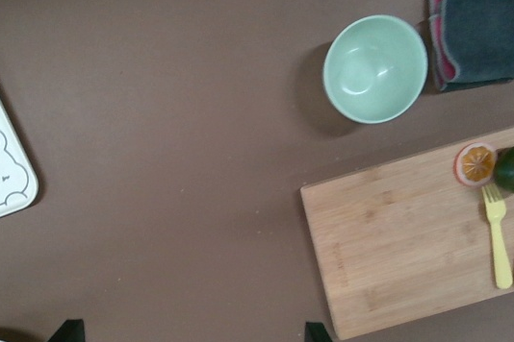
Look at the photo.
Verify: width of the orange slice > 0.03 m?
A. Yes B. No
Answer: A
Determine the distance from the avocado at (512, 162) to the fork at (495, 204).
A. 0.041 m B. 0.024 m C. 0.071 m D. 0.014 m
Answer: C
